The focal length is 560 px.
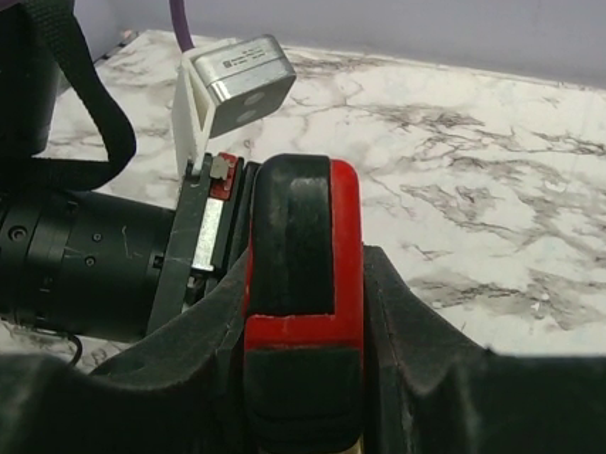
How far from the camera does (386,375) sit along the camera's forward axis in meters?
0.07

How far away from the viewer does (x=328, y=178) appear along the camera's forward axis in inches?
3.55

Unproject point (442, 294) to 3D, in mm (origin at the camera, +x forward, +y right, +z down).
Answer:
(351, 89, 42)

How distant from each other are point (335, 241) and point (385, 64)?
19.26 inches

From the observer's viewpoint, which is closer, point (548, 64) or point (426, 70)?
point (548, 64)

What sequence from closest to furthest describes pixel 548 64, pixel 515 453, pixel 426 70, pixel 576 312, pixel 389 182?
pixel 515 453 → pixel 576 312 → pixel 389 182 → pixel 548 64 → pixel 426 70

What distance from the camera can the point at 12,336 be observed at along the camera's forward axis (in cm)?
39.2

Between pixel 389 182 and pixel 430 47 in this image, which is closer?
pixel 389 182

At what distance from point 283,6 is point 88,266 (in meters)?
0.46

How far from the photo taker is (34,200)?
0.21 metres

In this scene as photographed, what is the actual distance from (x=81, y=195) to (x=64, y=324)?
4.8 cm

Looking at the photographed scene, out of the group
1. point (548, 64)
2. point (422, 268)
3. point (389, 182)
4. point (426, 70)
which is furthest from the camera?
point (426, 70)

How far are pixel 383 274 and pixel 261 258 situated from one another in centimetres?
3.8

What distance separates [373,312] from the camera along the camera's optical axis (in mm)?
98

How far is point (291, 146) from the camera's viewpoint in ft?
1.57

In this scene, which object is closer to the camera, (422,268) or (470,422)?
(470,422)

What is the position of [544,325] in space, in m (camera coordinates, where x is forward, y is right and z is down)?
(0.323, 0.143, 0.058)

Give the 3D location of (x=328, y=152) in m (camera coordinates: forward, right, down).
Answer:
(0.464, 0.022, -0.063)

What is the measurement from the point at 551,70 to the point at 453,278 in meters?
0.25

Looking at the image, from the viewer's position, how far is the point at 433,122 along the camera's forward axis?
46.8cm

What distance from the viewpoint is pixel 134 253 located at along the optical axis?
0.685 ft

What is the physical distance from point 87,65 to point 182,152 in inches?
2.82

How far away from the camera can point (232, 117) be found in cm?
25.2
